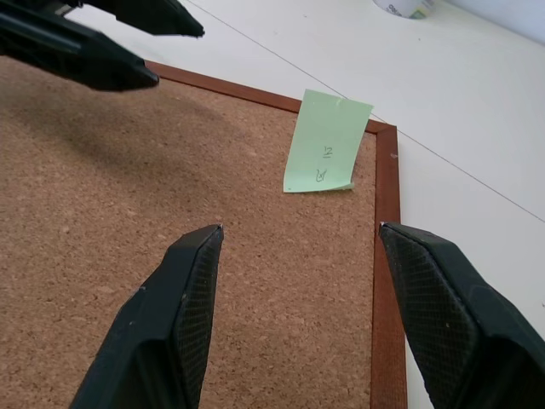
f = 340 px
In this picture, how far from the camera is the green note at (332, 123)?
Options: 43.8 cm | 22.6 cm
22.6 cm
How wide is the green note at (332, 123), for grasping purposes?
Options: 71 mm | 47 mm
47 mm
